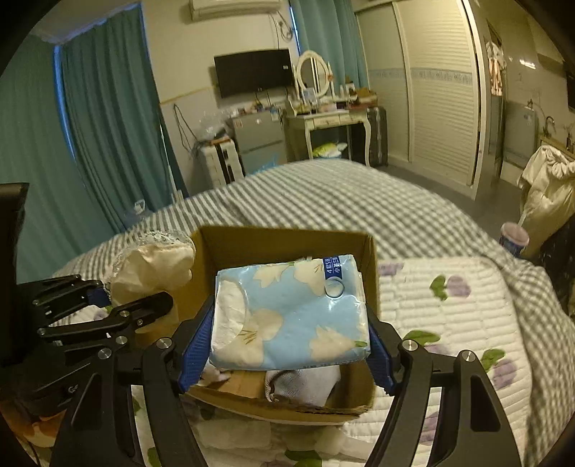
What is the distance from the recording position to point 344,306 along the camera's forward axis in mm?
91

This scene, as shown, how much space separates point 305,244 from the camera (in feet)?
0.825

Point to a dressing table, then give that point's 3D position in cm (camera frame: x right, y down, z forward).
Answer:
(331, 119), at (39.6, -109.4, 174.3)

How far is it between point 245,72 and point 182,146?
0.884 m

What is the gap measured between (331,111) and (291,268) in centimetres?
213.3

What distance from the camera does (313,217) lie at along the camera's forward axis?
41.9 cm

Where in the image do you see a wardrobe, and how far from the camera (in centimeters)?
(438, 89), 129.3 centimeters

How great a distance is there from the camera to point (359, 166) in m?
0.587

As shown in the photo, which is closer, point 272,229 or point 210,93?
point 272,229

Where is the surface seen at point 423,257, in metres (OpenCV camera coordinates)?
(0.217, 0.025, 0.303)

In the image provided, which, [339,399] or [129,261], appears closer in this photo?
[129,261]

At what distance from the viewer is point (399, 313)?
244 mm

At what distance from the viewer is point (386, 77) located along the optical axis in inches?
68.60

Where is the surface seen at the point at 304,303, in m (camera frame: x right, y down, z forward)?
(0.008, 0.027, 0.095)

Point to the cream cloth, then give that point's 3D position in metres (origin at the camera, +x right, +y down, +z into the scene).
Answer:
(155,266), at (-0.082, 0.015, 0.120)

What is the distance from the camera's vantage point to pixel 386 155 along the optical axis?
2.192m

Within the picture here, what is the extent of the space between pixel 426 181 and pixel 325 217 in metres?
2.014

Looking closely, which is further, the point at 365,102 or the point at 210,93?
the point at 365,102

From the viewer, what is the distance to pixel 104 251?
425mm

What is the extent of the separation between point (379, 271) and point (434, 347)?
0.462 ft
